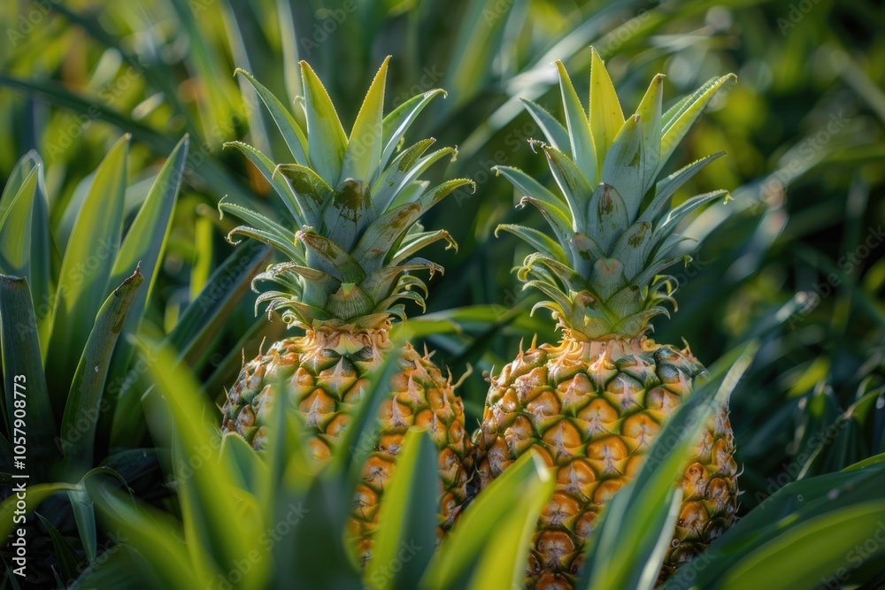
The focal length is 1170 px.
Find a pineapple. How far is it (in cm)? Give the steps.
Pixel: (350, 291)
Edges: (304, 65), (368, 556)
Size in the image = √((368 − 304)² + (556 − 65)²) = 495 px
Actual size ≈ 24.6 cm
Depth = focal length × actual size / size in the image = 1170 × 24.6 / 495 = 58.1 cm
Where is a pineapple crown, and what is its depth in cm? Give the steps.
Pixel: (607, 207)
Edges: (586, 337), (596, 53)
Size in the image = √((596 − 586)² + (337 − 53)²) = 284 px
Actual size ≈ 14.2 cm
Depth = focal length × actual size / size in the image = 1170 × 14.2 / 284 = 58.5 cm
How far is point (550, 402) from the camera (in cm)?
58.1
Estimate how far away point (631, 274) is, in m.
0.584
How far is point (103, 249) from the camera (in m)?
0.648
